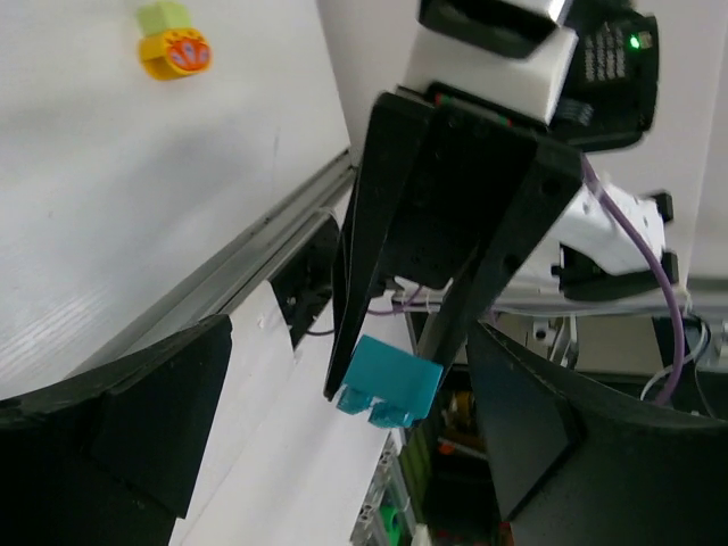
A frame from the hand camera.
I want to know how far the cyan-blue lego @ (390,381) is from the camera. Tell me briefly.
About 16.1 cm from the camera.
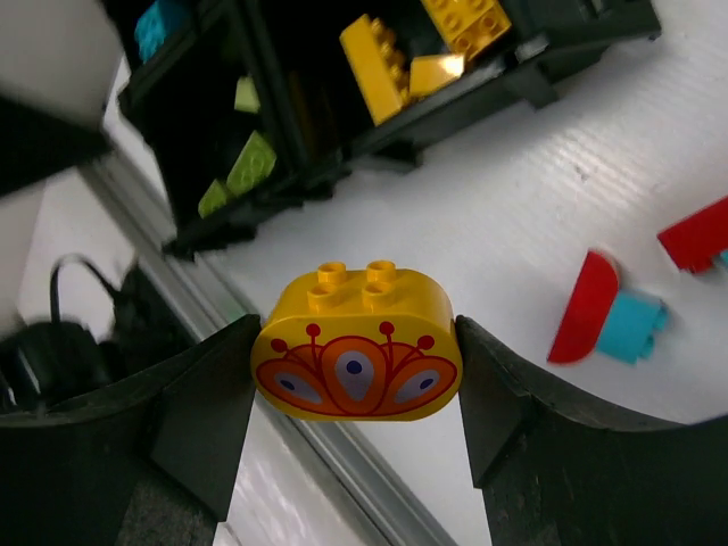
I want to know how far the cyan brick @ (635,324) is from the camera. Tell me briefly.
About 21.0 cm from the camera.
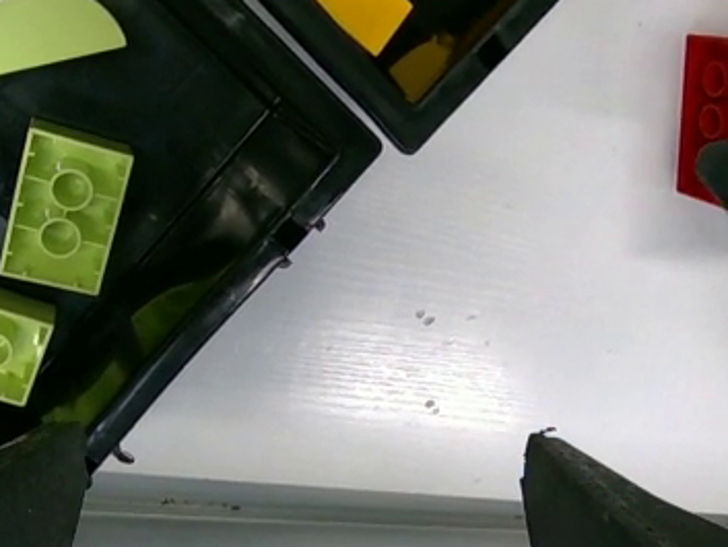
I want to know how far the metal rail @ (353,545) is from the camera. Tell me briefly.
About 37.2 cm from the camera.
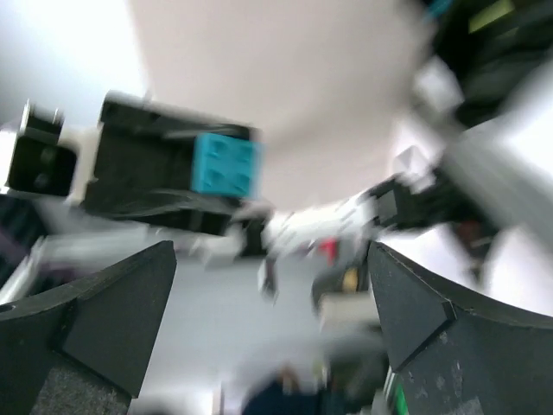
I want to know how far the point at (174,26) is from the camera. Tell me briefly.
About 62.3 cm from the camera.
